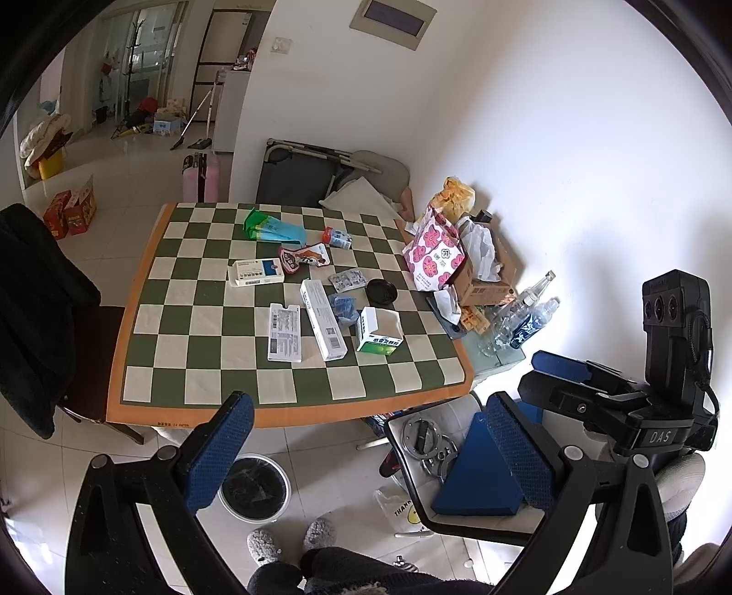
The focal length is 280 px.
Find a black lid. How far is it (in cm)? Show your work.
Location: (382, 291)
Edges: (366, 292), (397, 292)
Apparent size = 397 - 366 = 31 px
Actual size ~ 8.9 cm
Distance = focal length * actual size / apparent size = 280 * 8.9 / 31 = 80.4 cm
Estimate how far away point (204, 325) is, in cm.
53.1
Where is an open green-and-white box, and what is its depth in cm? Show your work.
Location: (379, 330)
Edges: (376, 354), (383, 309)
Apparent size = sqrt((383 - 376)**2 + (354 - 309)**2) = 46 px
Actual size ~ 10.6 cm
Distance = focal length * actual size / apparent size = 280 * 10.6 / 46 = 64.5 cm
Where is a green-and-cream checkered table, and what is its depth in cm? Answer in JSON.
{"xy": [206, 384], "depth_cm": 46.0}
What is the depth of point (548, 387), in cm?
12.2
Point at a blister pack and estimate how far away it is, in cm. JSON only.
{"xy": [348, 279], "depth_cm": 77.6}
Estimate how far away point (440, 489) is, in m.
0.767
